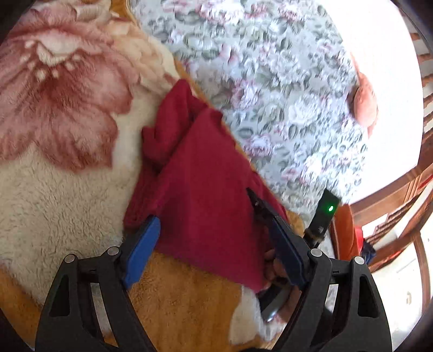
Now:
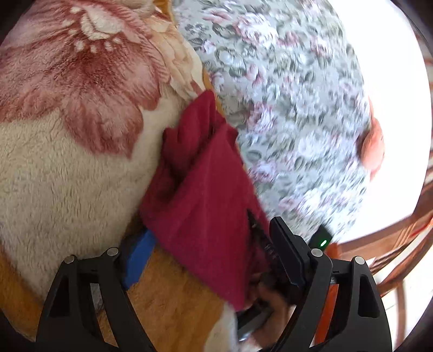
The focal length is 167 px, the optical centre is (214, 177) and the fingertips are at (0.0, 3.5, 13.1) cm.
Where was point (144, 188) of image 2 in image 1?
[131, 191]
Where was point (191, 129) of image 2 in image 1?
[169, 121]
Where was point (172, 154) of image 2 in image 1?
[152, 151]
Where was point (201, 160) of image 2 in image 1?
[182, 149]
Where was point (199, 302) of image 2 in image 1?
[213, 291]
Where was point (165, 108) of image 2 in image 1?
[139, 108]
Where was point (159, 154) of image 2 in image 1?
[141, 154]
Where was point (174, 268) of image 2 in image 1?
[179, 264]
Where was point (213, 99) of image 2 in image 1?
[188, 86]
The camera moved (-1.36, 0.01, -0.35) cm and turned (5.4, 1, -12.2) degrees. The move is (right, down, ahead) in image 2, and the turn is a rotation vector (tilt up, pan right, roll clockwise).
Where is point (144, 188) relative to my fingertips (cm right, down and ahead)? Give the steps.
Same point in image 1: (131, 191)
Lens distortion: too large to triangulate
Depth ~ 11.2 cm
Right of the camera ~ -5.0 cm
Down from the camera ~ 0.8 cm
Offset = (right, down, depth) - fingertips = (-5.0, 0.8, 11.2) - (0.0, 3.5, 13.1) = (-5.0, -2.7, -1.9) cm
Would the fingertips close on that exact spot? no
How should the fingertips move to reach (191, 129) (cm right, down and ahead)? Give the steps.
Same point in image 1: (169, 121)
Lens distortion: too large to triangulate
Depth ~ 16.0 cm
Right of the camera = (x - centre x) * depth / focal length = (191 - 214) * 16.0 / 167 = -2.2 cm
Down from the camera = (y - centre y) * depth / focal length = (129 - 177) * 16.0 / 167 = -4.6 cm
Offset = (right, down, depth) - fingertips = (-2.2, -4.6, 16.0) - (0.0, 3.5, 13.1) = (-2.2, -8.1, 2.9) cm
Would the fingertips close on that exact spot? no
